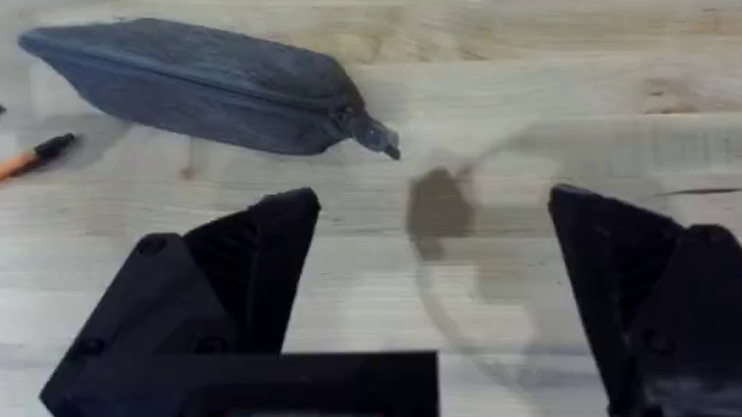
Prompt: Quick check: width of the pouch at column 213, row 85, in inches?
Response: 3.1 inches

